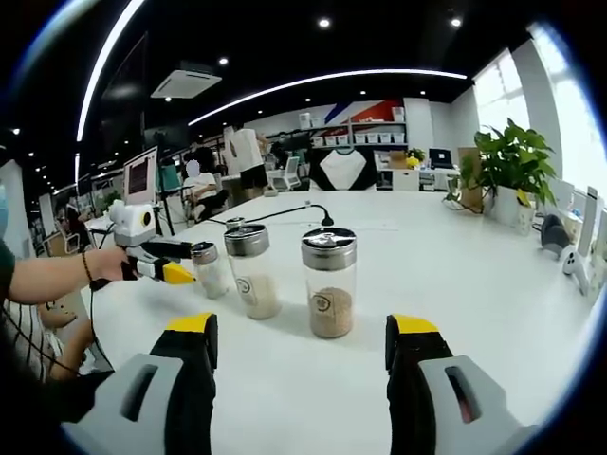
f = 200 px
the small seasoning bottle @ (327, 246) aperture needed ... 5 cm
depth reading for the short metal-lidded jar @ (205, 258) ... 27 cm
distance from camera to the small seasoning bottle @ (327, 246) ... 17 cm
